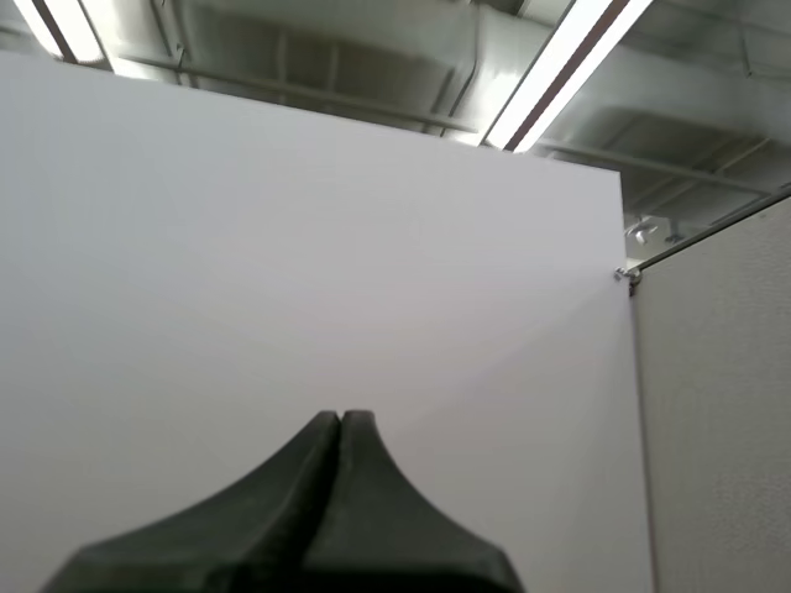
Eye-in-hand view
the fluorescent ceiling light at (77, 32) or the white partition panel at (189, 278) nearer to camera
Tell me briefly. The white partition panel, it seems.
